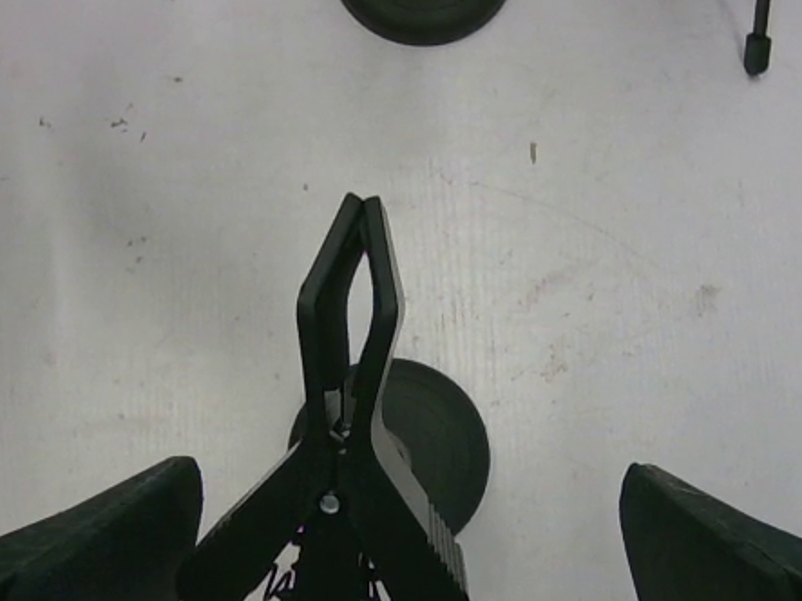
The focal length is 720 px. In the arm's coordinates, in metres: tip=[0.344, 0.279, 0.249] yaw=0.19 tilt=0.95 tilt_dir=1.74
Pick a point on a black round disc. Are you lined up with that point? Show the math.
Black round disc: pixel (417, 2)
Going straight down, the gripper lands at: (409, 480)
Error right in the image ≈ 0.007 m
Error up in the image ≈ 0.259 m
Image right, in the arm's axes = (cos(yaw), sin(yaw)) = (cos(0.19), sin(0.19)) = (0.982, 0.189)
Image up, in the arm's axes = (-sin(yaw), cos(yaw)) = (-0.189, 0.982)
Move = error right · image right + error up · image up = 0.007 · (0.982, 0.189) + 0.259 · (-0.189, 0.982) = (-0.042, 0.256) m
Target = tip + move = (0.344, 0.279) + (-0.042, 0.256) = (0.302, 0.535) m
Distance to move = √((-0.042)² + 0.256²) = 0.259 m
Lined up (within 0.02 m)? 0.259 ≥ 0.02, so no
